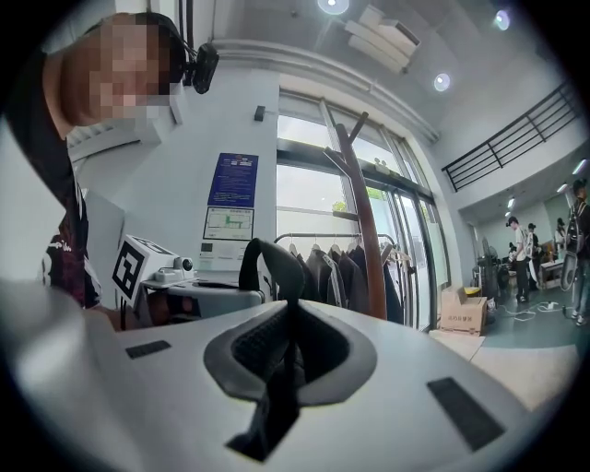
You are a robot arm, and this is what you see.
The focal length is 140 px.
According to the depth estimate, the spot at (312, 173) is 1548 mm from the camera.
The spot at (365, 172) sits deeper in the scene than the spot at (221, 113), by 690 mm.
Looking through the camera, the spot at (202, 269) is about 692 mm away.
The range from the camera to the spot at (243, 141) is 975 mm.
